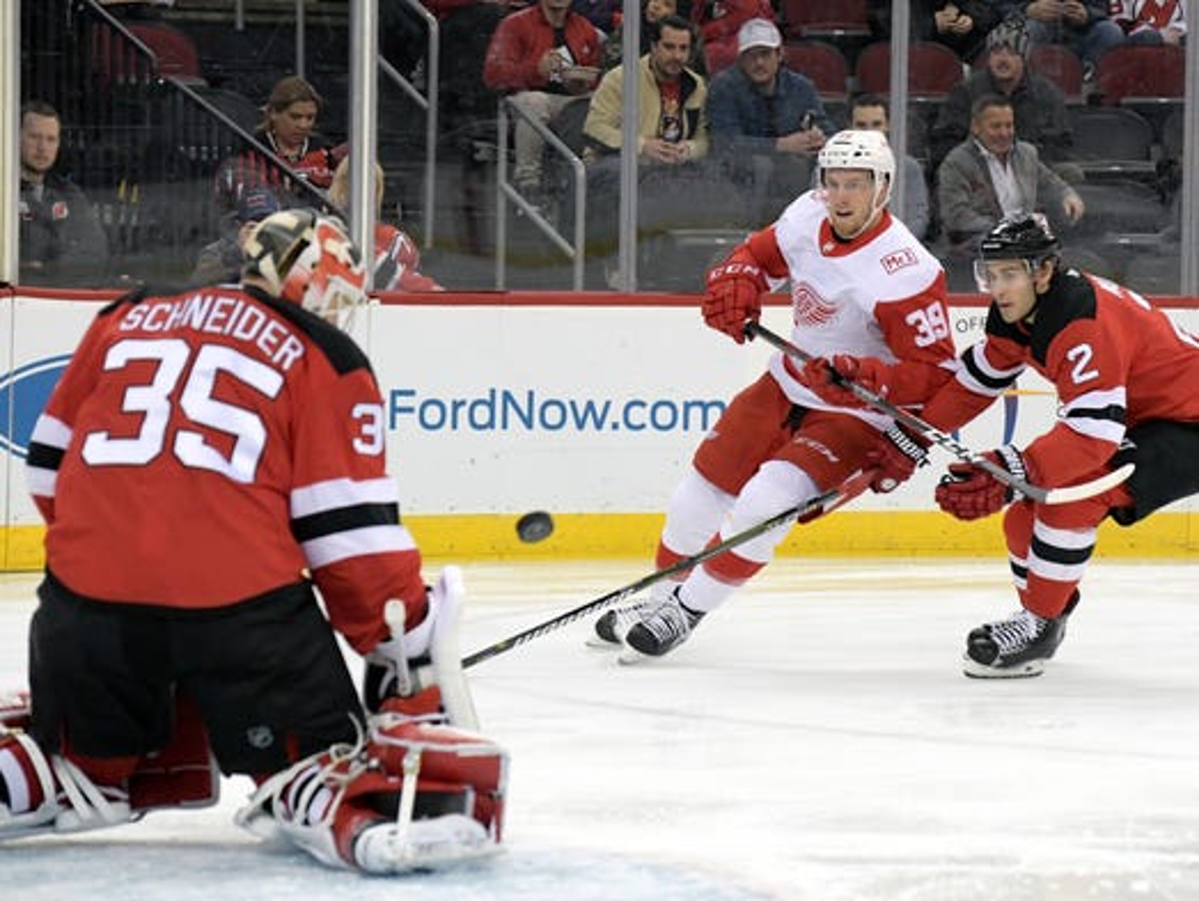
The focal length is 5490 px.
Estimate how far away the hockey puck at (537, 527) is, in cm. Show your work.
Edges: (515, 527), (555, 527)
Real span ≈ 9.7 cm
Apparent span = 555 - 515 = 40 px
Depth = focal length · real span / apparent span = 5490 · 9.7 / 40 = 1331.3 cm
